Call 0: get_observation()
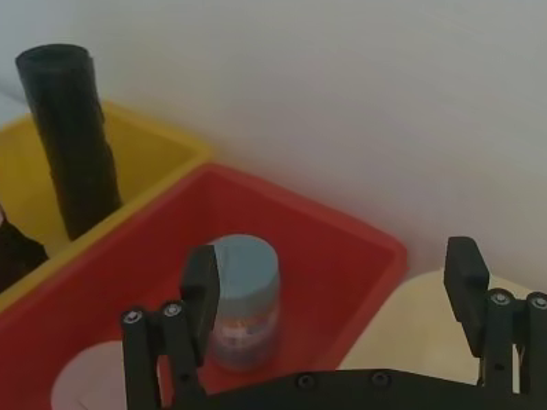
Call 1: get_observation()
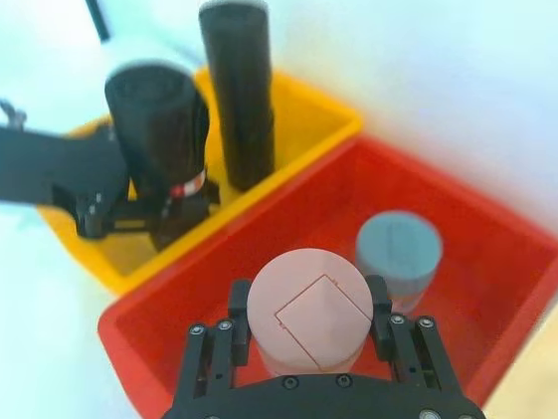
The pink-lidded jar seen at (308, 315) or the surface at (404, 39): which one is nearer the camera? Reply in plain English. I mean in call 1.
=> That would be the pink-lidded jar seen at (308, 315).
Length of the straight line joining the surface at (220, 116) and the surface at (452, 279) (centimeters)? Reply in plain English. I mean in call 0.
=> approx 33.4 centimeters
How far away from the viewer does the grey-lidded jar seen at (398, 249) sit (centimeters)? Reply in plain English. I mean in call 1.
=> Depth: 22.7 centimeters.
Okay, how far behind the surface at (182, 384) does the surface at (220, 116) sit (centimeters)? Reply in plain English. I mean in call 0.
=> By about 33.6 centimeters.
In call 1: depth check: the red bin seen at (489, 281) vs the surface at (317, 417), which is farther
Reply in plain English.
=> The red bin seen at (489, 281) is the farther one.
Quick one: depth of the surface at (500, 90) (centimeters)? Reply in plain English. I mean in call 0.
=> Somewhere near 30.1 centimeters.
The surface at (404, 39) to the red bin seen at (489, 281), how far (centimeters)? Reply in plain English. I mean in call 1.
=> The distance is about 19.7 centimeters.
